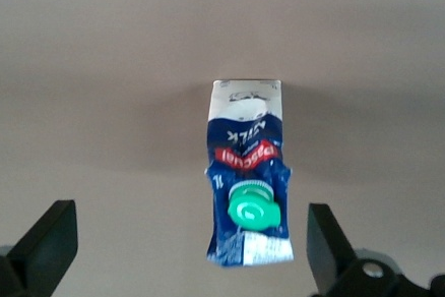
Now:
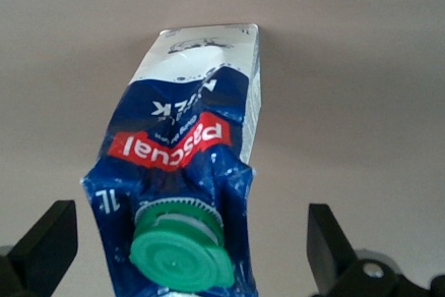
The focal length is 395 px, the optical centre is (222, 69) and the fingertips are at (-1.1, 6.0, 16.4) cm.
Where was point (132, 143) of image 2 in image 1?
[225, 154]
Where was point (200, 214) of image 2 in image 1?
[265, 190]
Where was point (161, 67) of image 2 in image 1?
[228, 111]
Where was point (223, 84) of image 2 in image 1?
[269, 124]
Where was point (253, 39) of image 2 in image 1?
[279, 92]
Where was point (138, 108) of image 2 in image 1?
[220, 135]
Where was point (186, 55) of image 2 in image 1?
[242, 103]
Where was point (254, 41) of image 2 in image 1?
[280, 93]
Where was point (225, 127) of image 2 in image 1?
[274, 148]
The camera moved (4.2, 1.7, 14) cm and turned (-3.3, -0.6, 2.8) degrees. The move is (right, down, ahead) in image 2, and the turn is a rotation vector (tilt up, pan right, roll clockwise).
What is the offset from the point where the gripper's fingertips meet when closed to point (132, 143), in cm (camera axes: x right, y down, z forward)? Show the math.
Same point in image 1: (225, 154)
Lens distortion: small
Without the rotation = (225, 154) rotated by (3.3, 0.6, -2.8) degrees = (233, 130)
Shift in x = 233 - 132 = 101 px
Pixels from centre = 233 - 222 = 11 px
Depth = (focal length * move right - pixels from centre * move ahead) / shift = (395 * 4.2 - 11 * 14) / 101 = (1659 - 154) / 101 = 1505 / 101 = 14.9 cm
Right of the camera = (x - centre x) * depth / focal length = (132 - 222) * 14.9 / 395 = -3.4 cm
Down from the camera = (y - centre y) * depth / focal length = (143 - 69) * 14.9 / 395 = 2.8 cm
Offset = (right, down, depth) - fingertips = (-3.4, 2.8, 14.9) - (-1.1, 6.0, 16.4) = (-2.3, -3.2, -1.5) cm
Between the fingers? no
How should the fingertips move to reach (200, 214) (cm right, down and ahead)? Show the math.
Same point in image 1: (265, 190)
Lens distortion: small
Without the rotation = (265, 190) rotated by (3.3, 0.6, -2.8) degrees = (274, 163)
Shift in x = 274 - 200 = 74 px
Pixels from centre = 274 - 222 = 52 px
Depth = (focal length * move right - pixels from centre * move ahead) / shift = (395 * 4.2 - 52 * 14) / 74 = (1659 - 728) / 74 = 931 / 74 = 12.6 cm
Right of the camera = (x - centre x) * depth / focal length = (200 - 222) * 12.6 / 395 = -0.7 cm
Down from the camera = (y - centre y) * depth / focal length = (214 - 69) * 12.6 / 395 = 4.6 cm
Offset = (right, down, depth) - fingertips = (-0.7, 4.6, 12.6) - (-1.1, 6.0, 16.4) = (0.4, -1.4, -3.8) cm
Between the fingers? maybe
